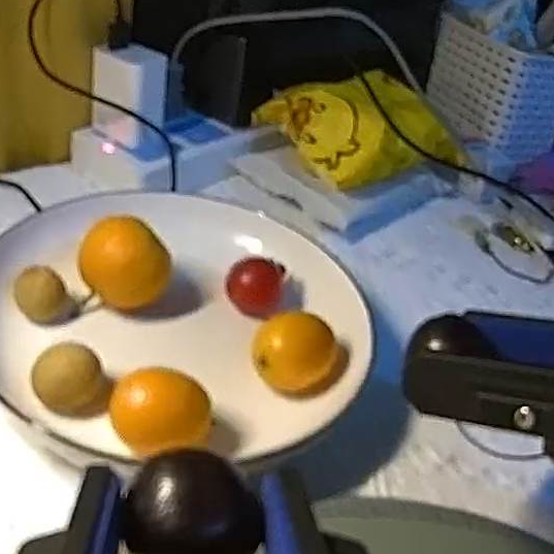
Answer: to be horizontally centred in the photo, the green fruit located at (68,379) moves right.
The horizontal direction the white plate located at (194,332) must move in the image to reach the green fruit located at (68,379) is left.
